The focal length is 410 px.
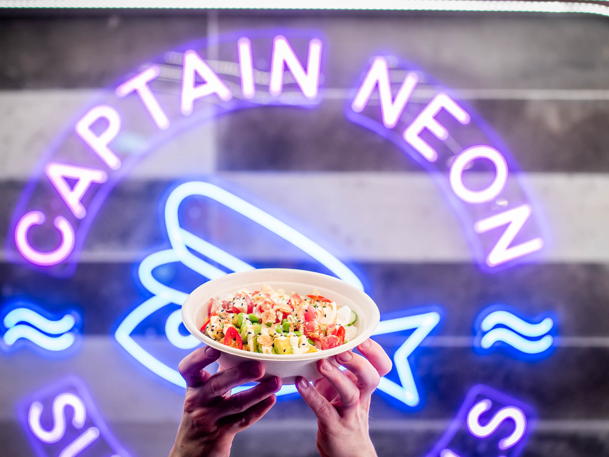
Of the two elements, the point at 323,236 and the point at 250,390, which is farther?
the point at 323,236

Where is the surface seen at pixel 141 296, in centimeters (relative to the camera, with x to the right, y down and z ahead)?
(-96, 40, 241)

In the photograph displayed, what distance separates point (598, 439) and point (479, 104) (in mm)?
2183

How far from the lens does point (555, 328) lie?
253 centimetres

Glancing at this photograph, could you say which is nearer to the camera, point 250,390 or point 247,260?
point 250,390

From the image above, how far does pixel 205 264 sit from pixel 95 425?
123 cm

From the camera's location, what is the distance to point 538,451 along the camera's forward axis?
2.60m

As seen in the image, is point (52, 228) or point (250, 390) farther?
point (52, 228)

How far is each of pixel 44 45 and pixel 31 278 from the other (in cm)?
136

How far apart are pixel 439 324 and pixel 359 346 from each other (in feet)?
4.69

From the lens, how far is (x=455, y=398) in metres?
2.54

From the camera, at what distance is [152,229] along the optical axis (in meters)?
2.39

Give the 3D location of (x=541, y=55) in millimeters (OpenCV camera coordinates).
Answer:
(1360, -994, 2423)

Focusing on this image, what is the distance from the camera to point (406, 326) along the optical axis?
96.4 inches

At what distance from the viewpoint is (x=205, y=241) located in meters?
2.37

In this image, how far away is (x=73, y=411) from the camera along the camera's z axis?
2.47 m

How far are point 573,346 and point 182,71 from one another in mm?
2816

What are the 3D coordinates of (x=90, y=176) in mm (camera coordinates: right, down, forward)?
(-1211, -295, 2302)

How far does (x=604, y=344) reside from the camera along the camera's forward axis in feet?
8.41

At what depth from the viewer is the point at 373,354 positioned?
1.25m

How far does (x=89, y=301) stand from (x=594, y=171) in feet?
10.1
